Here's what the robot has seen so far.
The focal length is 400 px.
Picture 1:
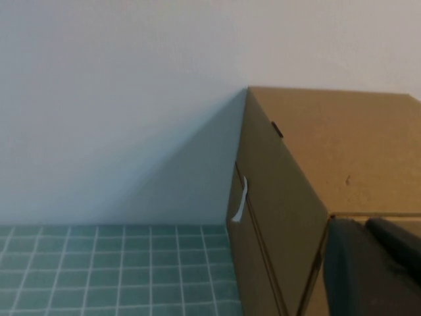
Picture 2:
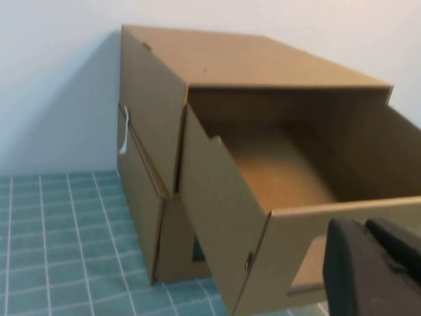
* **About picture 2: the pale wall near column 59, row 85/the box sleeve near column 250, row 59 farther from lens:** The pale wall.
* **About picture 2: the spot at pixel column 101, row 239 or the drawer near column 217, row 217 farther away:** The spot at pixel column 101, row 239.
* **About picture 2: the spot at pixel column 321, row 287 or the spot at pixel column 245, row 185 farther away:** The spot at pixel column 321, row 287.
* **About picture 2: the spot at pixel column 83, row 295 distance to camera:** 497 mm.
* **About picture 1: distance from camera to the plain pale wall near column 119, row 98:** 638 mm.
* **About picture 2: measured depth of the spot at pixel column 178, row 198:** 454 mm.
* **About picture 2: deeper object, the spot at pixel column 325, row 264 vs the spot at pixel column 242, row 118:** The spot at pixel column 242, row 118.
